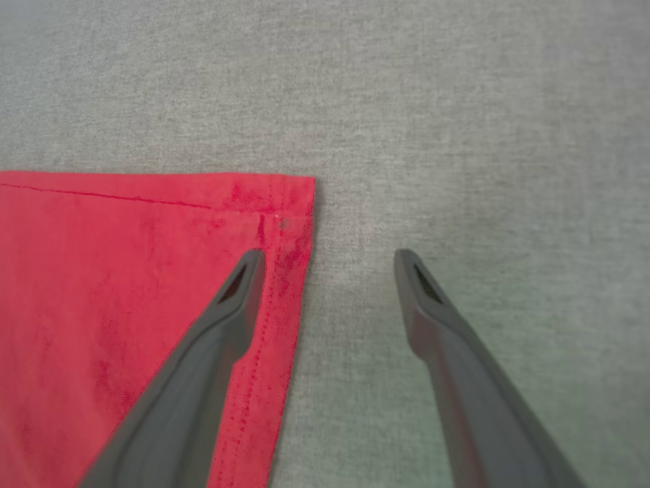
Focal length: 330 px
Along the viewing direction, how far away is point (212,264)? 13.2 centimeters.
Checking: how far is point (239,314) from my camera right now? 8.2 centimeters.
What's the distance between point (370,336) and point (361,190)? 5.4 centimeters.
In this picture, how far from the camera is point (383,82)? 13.3 centimeters.
